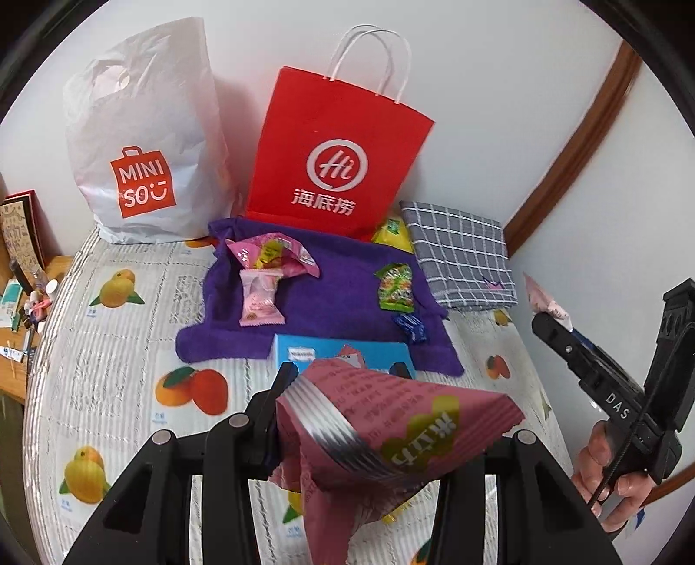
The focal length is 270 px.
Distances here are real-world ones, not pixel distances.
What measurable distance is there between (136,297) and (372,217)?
37.4 cm

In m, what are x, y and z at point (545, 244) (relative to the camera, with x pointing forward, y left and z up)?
(0.576, -0.566, 0.158)

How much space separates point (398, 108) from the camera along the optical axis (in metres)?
0.28

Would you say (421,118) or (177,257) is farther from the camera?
(177,257)

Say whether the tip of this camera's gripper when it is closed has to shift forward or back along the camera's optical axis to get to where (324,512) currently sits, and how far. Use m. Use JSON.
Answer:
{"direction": "back", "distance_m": 0.070}

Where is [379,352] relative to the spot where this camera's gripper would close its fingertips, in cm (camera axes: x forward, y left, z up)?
(15.5, -4.1, -2.0)

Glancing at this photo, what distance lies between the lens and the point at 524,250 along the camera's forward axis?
642 mm

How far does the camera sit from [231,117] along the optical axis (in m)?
0.33

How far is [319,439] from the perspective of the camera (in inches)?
2.35

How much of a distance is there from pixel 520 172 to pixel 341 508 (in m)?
0.74

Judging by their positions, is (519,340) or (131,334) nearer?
(131,334)

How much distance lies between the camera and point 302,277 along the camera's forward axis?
1.278ft

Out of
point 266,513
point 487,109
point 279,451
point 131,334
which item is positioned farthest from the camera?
point 487,109

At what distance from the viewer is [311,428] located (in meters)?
0.06

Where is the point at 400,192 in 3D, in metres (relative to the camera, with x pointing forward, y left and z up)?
(0.519, -0.121, 0.228)

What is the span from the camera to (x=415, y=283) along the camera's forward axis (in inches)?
17.72

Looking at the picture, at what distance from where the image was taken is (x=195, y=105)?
0.20m

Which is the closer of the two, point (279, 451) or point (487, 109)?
point (279, 451)

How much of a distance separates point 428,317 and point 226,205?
0.36 metres

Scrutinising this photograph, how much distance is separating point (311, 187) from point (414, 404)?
1.193 feet

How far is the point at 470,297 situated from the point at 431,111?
1.196 ft

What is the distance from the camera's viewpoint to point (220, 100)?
297mm

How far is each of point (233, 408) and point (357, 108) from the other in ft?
1.25

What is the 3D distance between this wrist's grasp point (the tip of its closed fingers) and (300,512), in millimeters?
183

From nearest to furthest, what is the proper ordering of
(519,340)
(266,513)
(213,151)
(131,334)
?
(266,513) → (131,334) → (213,151) → (519,340)

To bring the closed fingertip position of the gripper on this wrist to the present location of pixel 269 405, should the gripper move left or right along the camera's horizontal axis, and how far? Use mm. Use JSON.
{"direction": "left", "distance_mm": 24}

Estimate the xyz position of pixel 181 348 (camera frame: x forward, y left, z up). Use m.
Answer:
(0.243, 0.169, -0.049)
